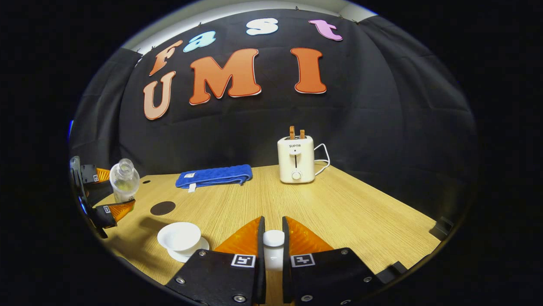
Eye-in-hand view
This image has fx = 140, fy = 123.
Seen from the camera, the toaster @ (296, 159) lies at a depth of 446 millimetres.
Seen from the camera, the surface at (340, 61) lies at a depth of 538 millimetres.
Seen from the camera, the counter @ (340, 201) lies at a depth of 305 millimetres.
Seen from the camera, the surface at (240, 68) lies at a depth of 574 millimetres.
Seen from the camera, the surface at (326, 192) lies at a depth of 369 millimetres.
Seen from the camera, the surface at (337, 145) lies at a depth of 688 millimetres.
